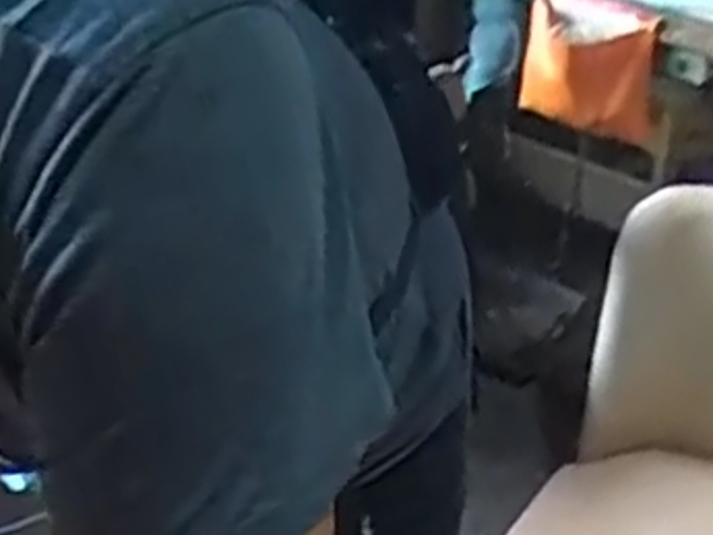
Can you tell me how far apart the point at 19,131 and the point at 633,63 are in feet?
4.707

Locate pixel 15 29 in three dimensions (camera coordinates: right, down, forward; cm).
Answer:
(-8.5, -5.9, 30.6)

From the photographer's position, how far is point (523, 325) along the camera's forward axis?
85.49 inches

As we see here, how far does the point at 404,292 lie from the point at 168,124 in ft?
1.191

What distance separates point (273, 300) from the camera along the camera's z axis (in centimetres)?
33.5

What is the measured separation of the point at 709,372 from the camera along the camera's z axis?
1.677m

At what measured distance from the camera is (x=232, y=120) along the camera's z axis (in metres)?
0.315

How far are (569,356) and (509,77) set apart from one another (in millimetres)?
587

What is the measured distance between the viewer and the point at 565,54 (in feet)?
5.470

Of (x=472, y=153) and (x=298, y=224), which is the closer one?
(x=298, y=224)

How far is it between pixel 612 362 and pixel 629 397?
2.32 inches

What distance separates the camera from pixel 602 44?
63.34 inches

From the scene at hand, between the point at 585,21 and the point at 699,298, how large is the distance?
0.425m

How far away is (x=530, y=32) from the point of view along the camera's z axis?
1.702m

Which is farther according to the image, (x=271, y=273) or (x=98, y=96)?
(x=271, y=273)

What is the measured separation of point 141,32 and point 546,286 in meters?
1.937

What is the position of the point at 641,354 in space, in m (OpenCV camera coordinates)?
(0.411, 0.124, 1.662)

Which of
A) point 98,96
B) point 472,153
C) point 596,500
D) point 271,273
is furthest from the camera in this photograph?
point 472,153

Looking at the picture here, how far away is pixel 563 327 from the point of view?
218.7 cm

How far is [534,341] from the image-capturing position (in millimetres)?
2173

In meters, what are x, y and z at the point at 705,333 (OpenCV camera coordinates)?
(0.504, 0.094, 1.658)

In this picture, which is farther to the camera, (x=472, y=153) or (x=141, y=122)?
(x=472, y=153)

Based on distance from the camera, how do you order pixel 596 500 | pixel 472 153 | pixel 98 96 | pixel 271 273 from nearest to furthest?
pixel 98 96
pixel 271 273
pixel 596 500
pixel 472 153
